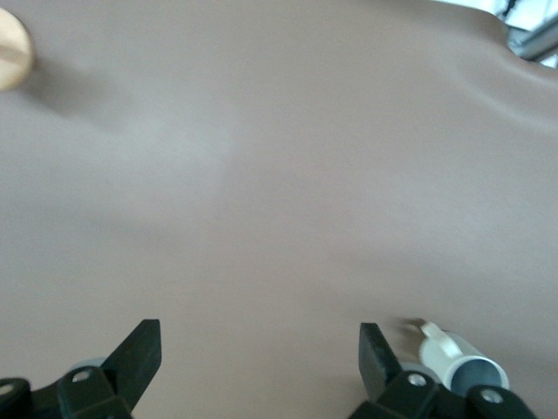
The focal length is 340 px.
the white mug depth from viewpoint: 46.3 centimetres
